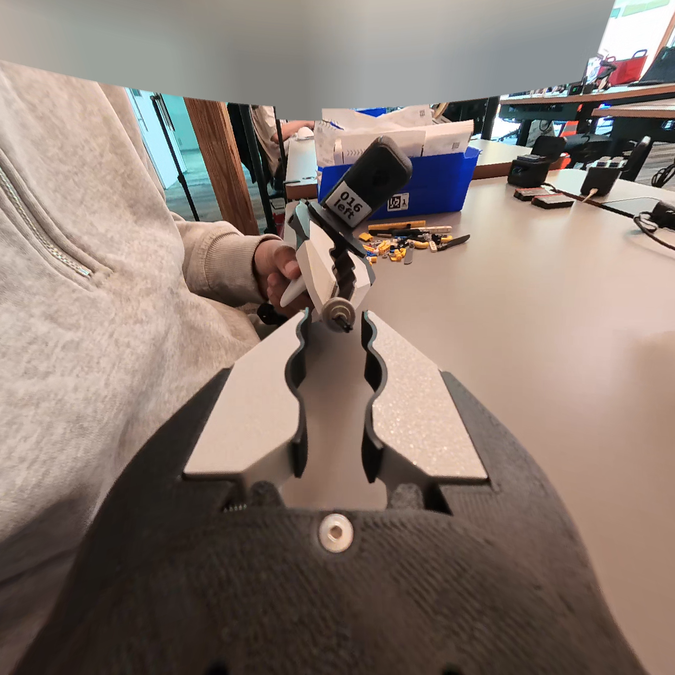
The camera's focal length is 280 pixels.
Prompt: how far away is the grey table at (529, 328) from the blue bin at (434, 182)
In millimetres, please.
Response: 363 millimetres.

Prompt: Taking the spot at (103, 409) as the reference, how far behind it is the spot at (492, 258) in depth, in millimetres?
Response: 281 millimetres.

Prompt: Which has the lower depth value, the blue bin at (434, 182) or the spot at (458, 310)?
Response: The spot at (458, 310).

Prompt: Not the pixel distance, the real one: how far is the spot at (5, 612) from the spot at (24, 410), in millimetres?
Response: 84 millimetres.

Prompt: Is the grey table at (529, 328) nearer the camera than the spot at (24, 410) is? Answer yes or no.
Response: No.

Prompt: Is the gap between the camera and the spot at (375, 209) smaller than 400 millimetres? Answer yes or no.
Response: Yes.

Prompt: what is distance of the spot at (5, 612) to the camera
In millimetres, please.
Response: 112 millimetres.

